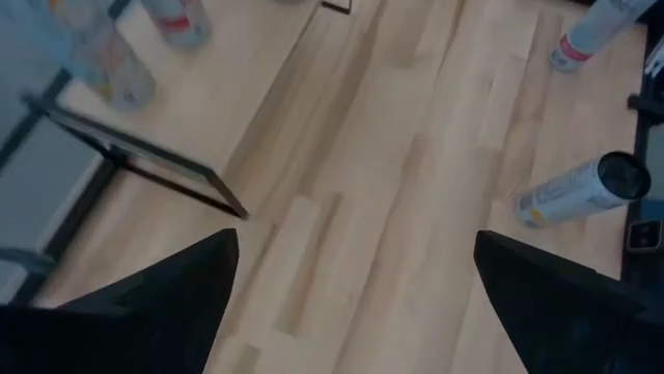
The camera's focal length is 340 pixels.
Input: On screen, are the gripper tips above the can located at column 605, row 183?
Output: No.
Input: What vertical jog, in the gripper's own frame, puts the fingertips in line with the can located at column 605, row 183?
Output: Down 5.5 centimetres.
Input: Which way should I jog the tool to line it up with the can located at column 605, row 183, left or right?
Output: Right.
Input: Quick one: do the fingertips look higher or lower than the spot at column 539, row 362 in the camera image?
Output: Higher.
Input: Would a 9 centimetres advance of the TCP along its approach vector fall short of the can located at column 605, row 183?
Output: Yes.
